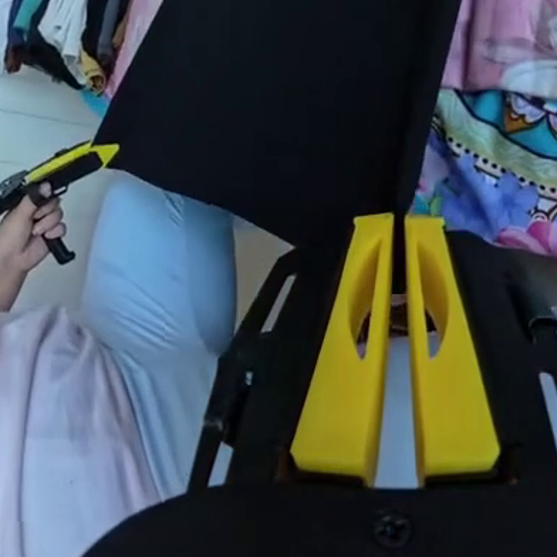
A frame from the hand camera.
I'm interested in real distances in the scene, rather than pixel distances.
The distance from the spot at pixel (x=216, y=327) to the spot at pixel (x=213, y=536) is 44.7 centimeters.
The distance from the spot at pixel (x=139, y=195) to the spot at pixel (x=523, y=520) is 61.8 centimeters.
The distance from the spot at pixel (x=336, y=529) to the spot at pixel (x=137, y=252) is 52.1 centimeters.
